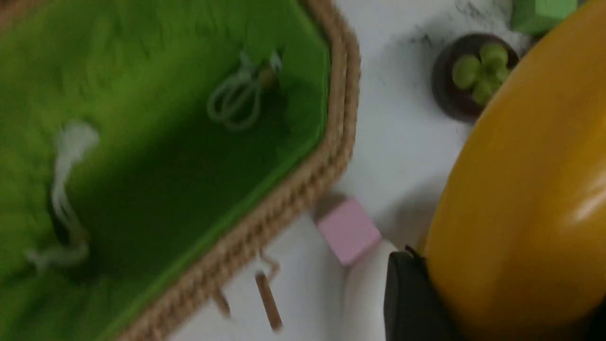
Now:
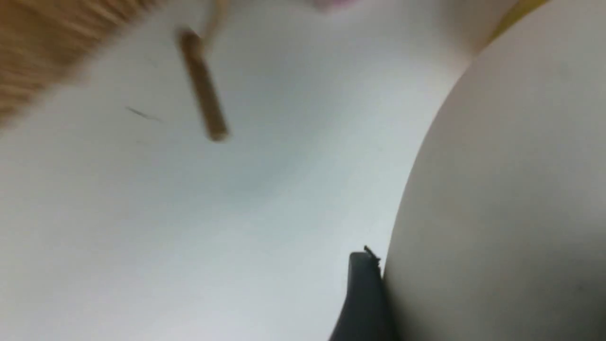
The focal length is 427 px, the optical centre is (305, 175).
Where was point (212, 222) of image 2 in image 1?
out of view
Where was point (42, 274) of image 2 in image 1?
out of view
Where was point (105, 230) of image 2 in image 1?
out of view
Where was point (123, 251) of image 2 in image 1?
out of view
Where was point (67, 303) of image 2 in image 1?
out of view
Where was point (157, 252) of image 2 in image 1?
out of view
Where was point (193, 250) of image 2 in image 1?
out of view
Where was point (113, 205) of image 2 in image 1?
out of view
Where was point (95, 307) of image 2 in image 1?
out of view
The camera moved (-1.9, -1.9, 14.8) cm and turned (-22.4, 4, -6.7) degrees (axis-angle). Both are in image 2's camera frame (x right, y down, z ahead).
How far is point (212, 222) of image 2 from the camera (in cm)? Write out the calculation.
In image 1: out of view, so can't triangulate
Depth: about 21.7 cm
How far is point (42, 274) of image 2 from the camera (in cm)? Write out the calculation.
In image 1: out of view, so can't triangulate
Depth: about 21.7 cm
